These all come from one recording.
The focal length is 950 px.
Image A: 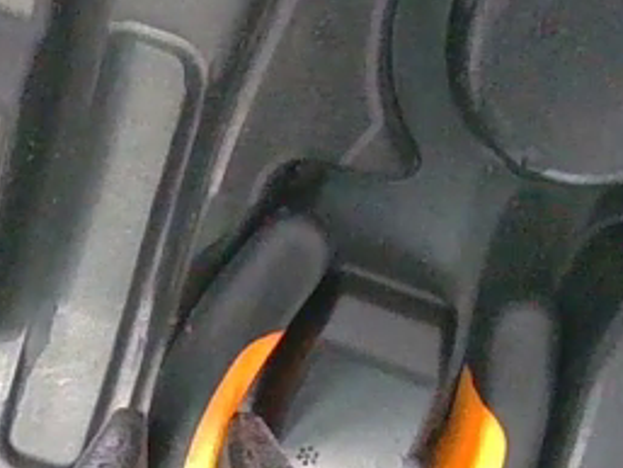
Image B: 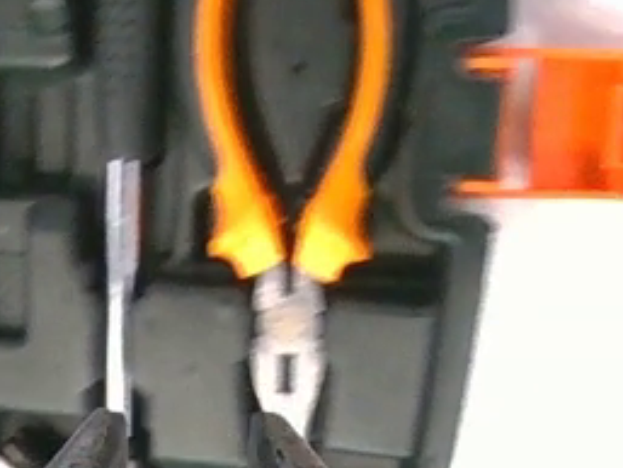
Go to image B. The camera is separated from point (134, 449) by 25.1 centimeters.
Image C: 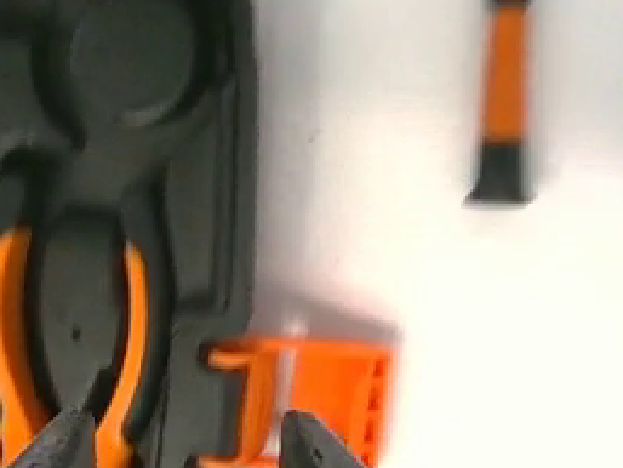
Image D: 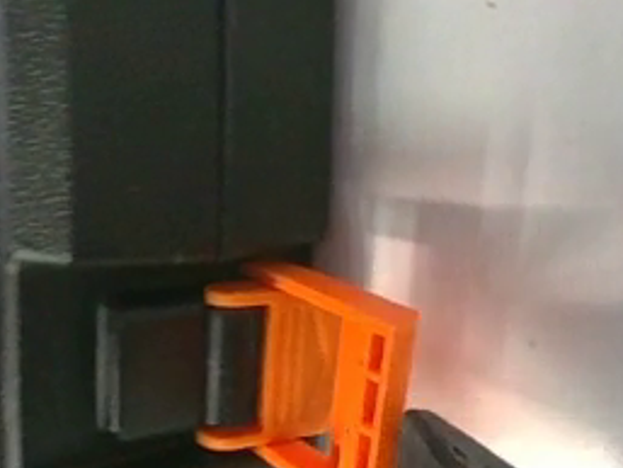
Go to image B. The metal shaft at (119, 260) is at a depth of 24.6 centimeters.
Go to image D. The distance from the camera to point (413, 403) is 18.3 centimeters.
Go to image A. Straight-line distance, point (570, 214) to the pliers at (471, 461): 3.9 centimeters.
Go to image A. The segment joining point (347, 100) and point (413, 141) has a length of 1.2 centimeters.
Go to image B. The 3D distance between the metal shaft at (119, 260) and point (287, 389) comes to 5.5 centimeters.
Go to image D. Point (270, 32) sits 17.3 centimeters from the camera.
